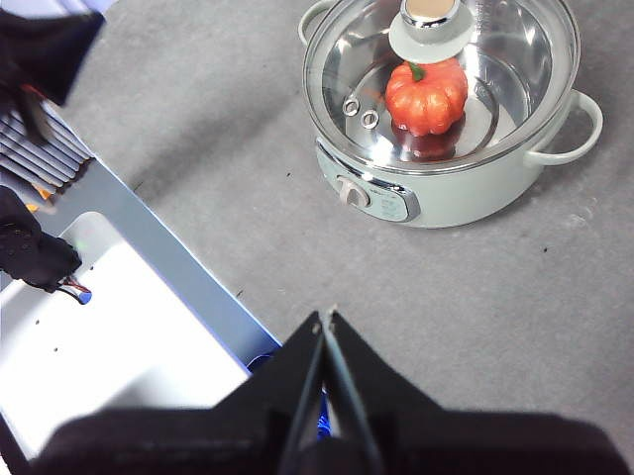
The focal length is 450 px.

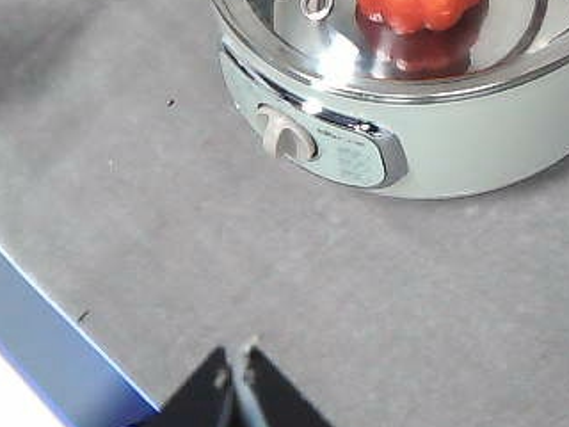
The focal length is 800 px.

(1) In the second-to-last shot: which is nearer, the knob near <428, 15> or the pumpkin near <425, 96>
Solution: knob
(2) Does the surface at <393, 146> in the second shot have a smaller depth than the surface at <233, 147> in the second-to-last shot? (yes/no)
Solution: yes
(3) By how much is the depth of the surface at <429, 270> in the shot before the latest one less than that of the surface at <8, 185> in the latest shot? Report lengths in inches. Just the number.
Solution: 3.1
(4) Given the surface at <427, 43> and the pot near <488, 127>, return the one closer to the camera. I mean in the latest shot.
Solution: pot near <488, 127>
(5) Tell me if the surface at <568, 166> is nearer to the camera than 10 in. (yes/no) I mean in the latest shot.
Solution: no
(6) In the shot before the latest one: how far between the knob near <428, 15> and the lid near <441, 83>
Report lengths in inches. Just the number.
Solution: 3.3
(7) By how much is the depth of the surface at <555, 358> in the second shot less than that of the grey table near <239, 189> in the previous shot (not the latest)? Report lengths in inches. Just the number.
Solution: 4.6
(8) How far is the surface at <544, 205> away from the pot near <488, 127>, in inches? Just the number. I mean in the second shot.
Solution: 4.5
